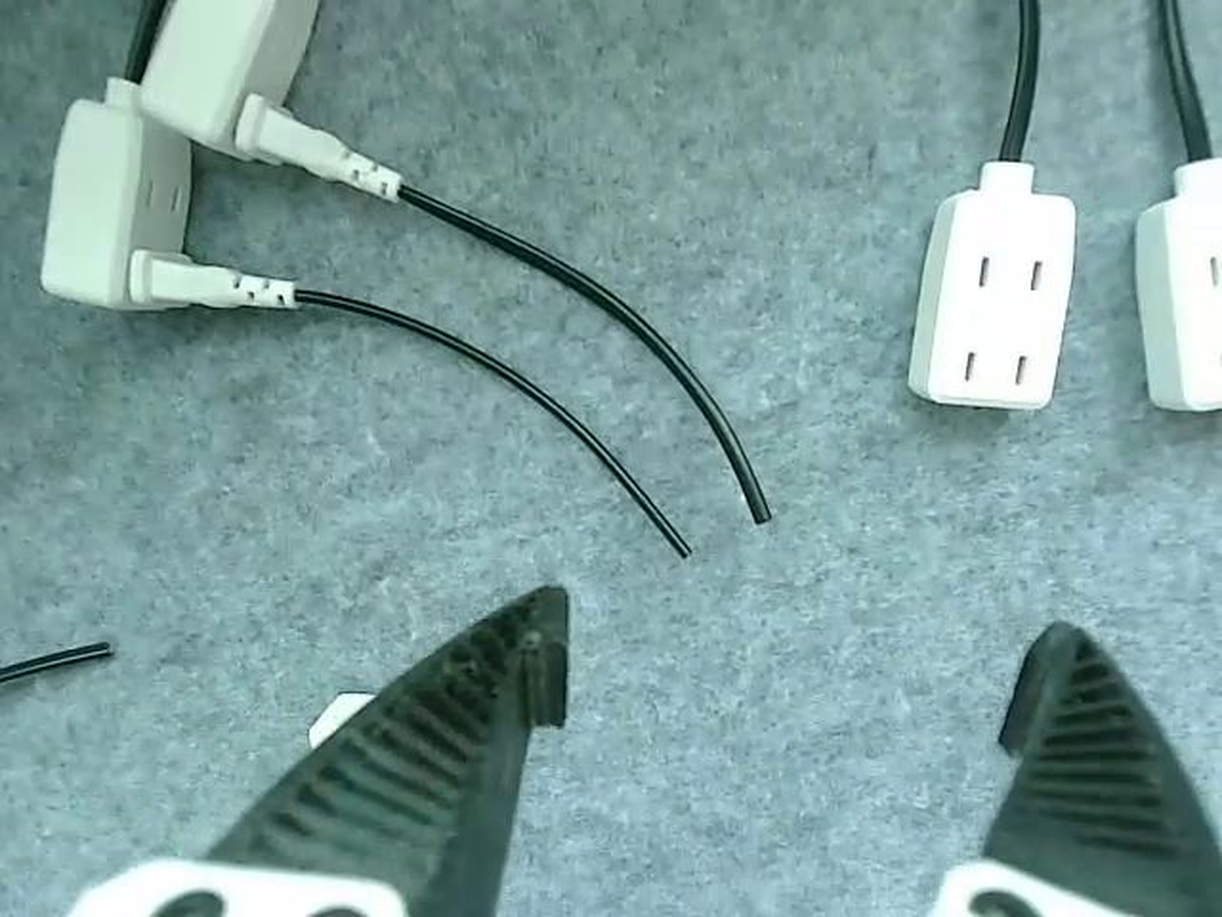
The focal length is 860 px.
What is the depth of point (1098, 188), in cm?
21.2
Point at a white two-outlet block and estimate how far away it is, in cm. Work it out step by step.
Pixel: (999, 258)
Edge pixels: (977, 406), (1015, 163)
Span in the image = √((1015 - 977)² + (406 - 163)²) = 246 px
Physical span ≈ 5.7 cm
Depth = focal length · physical span / span in the image = 860 · 5.7 / 246 = 19.9 cm
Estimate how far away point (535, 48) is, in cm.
22.0
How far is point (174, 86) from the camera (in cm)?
20.2
